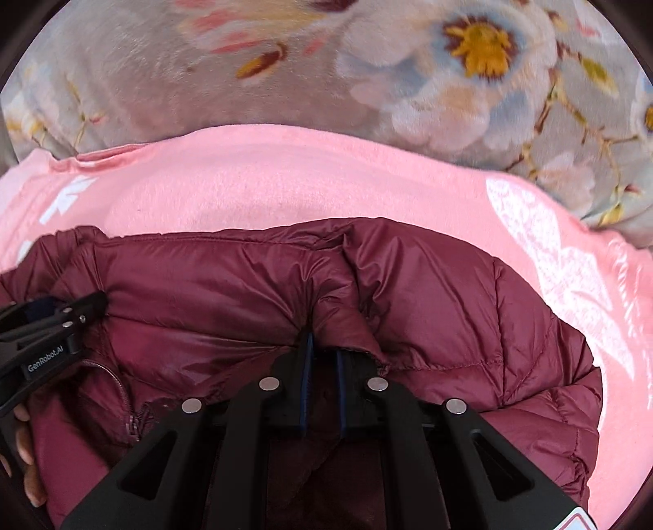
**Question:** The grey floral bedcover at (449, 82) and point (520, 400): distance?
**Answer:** It's about 245 mm.

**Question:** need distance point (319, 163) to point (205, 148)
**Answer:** roughly 112 mm

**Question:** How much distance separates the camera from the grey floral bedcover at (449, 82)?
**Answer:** Roughly 157 mm from the viewpoint.

